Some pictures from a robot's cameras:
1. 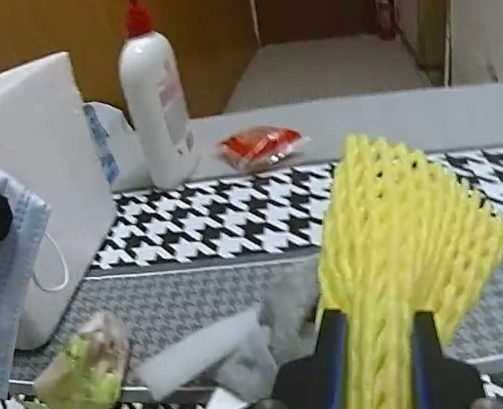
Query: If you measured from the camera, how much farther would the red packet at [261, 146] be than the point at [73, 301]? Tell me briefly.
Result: Around 90 millimetres deeper.
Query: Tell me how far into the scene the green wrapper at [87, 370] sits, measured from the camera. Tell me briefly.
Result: I'd estimate 240 millimetres.
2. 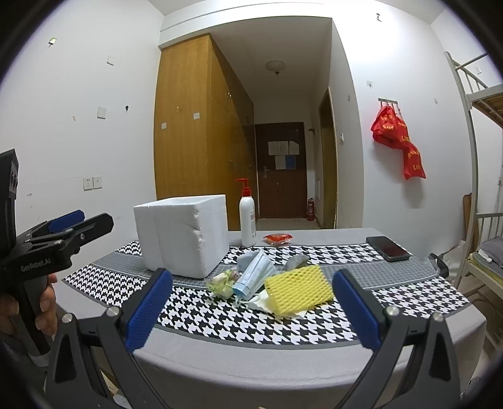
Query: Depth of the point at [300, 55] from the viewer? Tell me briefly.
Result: About 1804 millimetres.
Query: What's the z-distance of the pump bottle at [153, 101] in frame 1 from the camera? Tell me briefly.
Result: 403 millimetres.
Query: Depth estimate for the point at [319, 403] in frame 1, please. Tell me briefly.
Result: The camera is 83 millimetres from the point at [319, 403] in frame 1.
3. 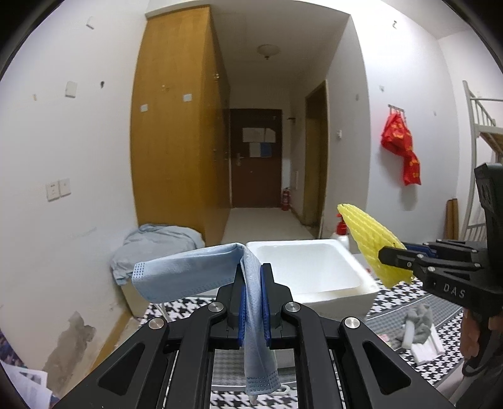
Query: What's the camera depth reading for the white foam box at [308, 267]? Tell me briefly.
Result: It's roughly 363 millimetres from the lens.
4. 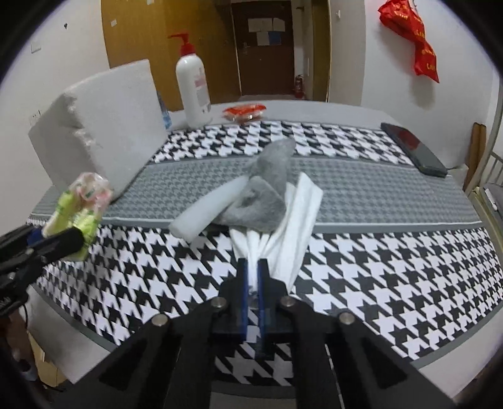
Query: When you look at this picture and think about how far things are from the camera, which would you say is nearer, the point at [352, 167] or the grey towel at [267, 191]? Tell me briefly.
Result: The grey towel at [267, 191], it seems.
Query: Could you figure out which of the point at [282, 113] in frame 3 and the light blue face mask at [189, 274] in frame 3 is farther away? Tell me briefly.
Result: The point at [282, 113] in frame 3 is further away.
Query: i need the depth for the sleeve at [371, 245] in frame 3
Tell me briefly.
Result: Maybe 175 millimetres.
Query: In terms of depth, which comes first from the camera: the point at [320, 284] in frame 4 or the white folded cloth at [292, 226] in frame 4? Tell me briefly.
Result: I'd say the point at [320, 284] in frame 4.
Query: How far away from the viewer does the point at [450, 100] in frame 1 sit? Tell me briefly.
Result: The point at [450, 100] in frame 1 sits about 489 millimetres away.
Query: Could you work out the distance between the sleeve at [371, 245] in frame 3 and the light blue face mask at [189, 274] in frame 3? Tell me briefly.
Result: I get 176 millimetres.
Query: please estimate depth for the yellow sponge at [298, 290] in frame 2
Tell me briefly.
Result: Somewhere near 279 millimetres.
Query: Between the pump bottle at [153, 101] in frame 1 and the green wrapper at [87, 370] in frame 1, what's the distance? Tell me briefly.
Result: I'd say 245 millimetres.
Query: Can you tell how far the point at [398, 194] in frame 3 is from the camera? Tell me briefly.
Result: Approximately 1318 millimetres.
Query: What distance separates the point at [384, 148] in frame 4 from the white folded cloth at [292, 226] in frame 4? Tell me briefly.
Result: Approximately 245 millimetres.
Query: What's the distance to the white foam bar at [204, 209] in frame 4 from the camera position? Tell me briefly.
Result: About 146 millimetres from the camera.
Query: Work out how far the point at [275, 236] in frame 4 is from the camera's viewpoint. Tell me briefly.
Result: 143 millimetres or so.
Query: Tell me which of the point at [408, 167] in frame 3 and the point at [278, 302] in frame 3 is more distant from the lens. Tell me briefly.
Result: The farther one is the point at [408, 167] in frame 3.
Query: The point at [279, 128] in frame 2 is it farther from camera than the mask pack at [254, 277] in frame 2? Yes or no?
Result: Yes
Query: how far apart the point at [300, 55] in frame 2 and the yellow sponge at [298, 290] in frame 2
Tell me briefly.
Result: roughly 2723 millimetres
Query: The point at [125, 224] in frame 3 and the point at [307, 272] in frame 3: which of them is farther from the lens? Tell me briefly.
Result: That would be the point at [125, 224] in frame 3.
